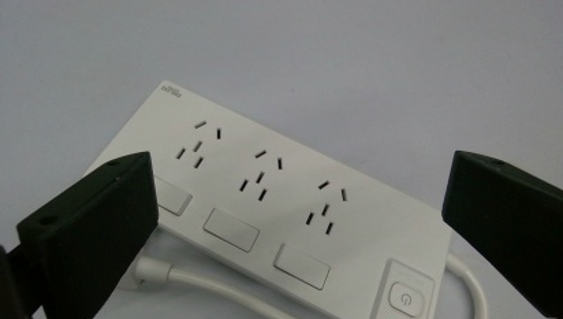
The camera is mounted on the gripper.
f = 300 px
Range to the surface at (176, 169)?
About 17.7 cm from the camera.

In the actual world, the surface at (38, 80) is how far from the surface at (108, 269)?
Best guess: 22.0 cm.

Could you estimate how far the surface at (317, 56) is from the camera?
I'd estimate 25.5 cm.

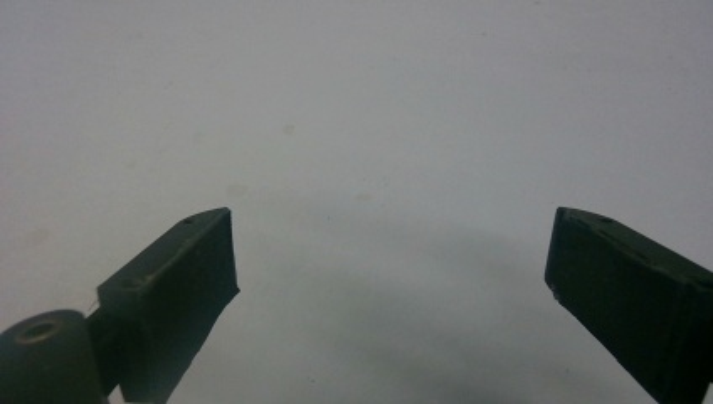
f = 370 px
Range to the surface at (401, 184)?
About 16.9 cm from the camera.

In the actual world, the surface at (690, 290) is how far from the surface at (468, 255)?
Best guess: 8.7 cm.

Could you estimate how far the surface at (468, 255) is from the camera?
I'd estimate 14.6 cm.

